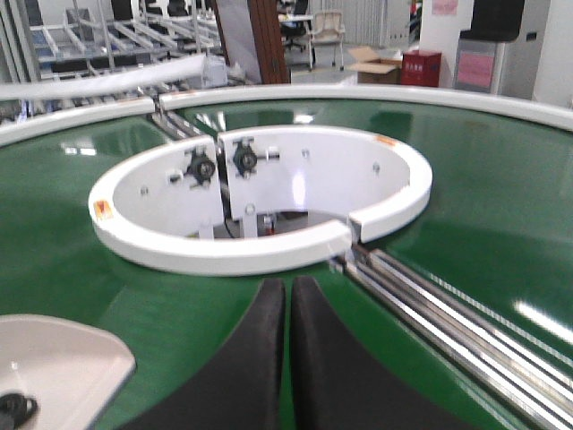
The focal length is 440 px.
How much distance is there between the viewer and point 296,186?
45.36 inches

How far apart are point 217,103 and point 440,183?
3.102 feet

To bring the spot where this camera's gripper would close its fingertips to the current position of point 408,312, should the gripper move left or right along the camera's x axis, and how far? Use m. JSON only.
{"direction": "right", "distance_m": 0.147}

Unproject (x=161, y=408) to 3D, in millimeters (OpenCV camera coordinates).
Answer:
(-17, 29, 61)

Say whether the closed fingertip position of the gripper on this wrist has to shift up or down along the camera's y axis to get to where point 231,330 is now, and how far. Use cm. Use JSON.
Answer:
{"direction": "down", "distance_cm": 12.0}

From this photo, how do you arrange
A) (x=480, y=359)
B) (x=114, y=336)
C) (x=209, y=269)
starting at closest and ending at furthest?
(x=480, y=359) → (x=114, y=336) → (x=209, y=269)

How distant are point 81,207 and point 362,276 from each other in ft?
1.779

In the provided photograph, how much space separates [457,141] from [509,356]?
29.07 inches

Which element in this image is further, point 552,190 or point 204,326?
point 552,190

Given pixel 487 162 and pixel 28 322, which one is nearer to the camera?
pixel 28 322

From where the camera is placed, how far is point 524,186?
33.44 inches

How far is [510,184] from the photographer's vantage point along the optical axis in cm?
85.6

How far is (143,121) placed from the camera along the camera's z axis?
138.9 centimetres

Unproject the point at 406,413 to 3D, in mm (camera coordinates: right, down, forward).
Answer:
(17, 30, 62)

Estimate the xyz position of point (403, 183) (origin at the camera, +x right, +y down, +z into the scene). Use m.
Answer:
(0.225, -0.033, 0.856)

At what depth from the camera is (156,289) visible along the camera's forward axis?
0.587 meters

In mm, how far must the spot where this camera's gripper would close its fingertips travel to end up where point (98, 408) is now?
387

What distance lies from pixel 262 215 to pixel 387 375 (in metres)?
1.142

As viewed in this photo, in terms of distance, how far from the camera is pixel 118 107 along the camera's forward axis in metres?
1.423

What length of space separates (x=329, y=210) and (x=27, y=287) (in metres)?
0.714

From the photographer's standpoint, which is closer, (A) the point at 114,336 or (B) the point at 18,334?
(B) the point at 18,334

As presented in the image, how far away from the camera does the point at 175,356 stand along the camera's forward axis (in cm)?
48.1

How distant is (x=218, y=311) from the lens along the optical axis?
1.782 ft

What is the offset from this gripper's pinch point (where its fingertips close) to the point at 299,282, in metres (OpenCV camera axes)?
(0.003, -0.007, 0.001)

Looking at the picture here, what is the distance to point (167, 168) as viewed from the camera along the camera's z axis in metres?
0.990

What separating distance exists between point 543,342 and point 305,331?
494mm

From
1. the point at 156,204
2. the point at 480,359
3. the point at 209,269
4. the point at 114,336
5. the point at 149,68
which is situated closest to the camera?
the point at 480,359
